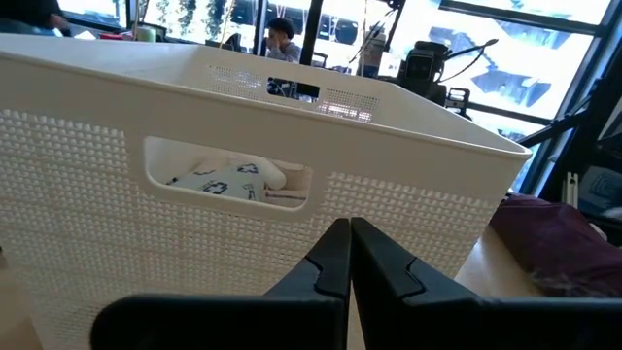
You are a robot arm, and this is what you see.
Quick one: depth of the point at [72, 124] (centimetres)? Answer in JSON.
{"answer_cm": 14.7}
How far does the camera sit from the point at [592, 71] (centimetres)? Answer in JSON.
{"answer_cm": 285.9}
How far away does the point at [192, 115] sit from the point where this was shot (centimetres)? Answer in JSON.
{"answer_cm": 14.1}
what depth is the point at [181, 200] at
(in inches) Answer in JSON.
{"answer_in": 6.3}
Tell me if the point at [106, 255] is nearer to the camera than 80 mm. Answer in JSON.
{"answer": false}
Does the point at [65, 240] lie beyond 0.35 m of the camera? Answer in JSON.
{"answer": false}
